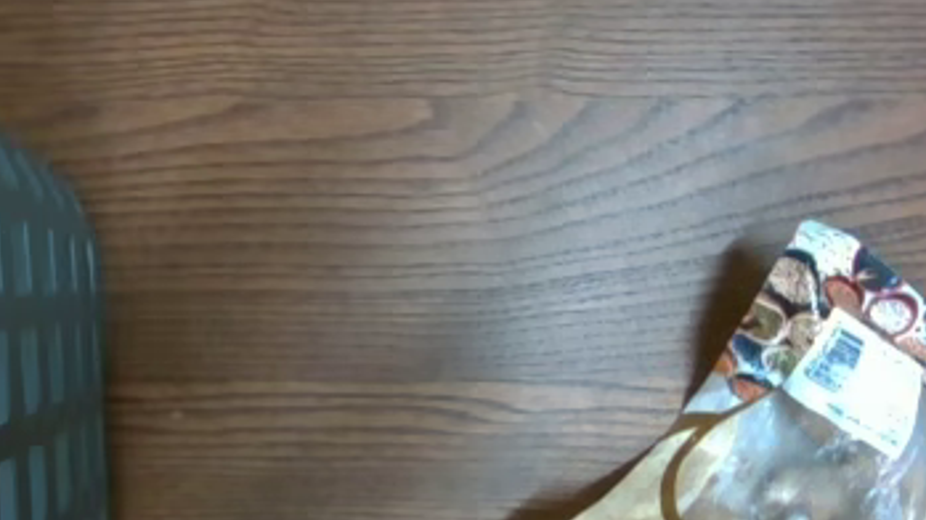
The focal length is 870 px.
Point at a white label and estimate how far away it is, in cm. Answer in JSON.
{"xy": [855, 380], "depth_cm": 32.1}
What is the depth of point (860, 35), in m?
0.36
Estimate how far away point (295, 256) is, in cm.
37.7
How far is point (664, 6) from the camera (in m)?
0.36
